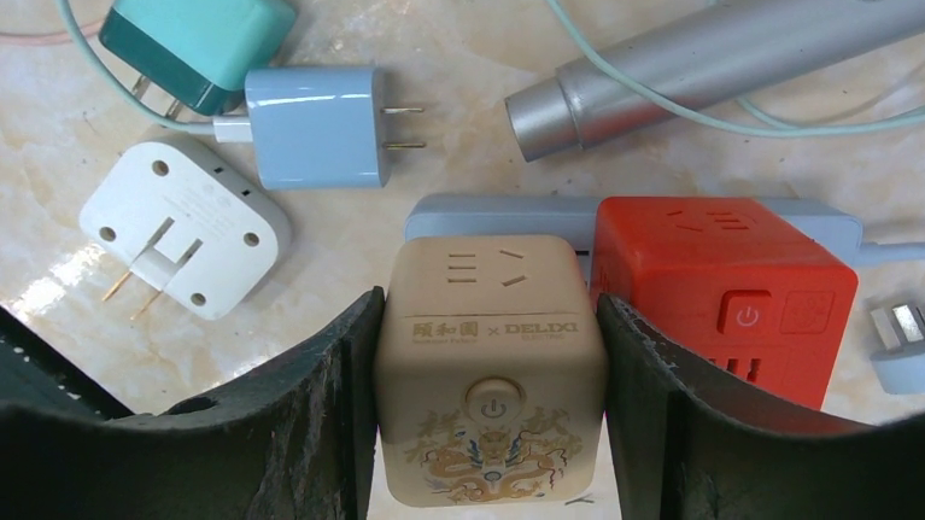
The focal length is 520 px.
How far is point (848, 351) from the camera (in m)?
0.249
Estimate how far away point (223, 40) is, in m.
0.165
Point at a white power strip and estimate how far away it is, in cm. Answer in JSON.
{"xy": [175, 215], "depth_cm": 19.5}
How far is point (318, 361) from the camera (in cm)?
9.3
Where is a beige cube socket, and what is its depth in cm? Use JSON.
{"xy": [491, 357], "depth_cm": 11.6}
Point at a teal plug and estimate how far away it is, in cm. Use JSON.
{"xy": [197, 25], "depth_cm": 16.3}
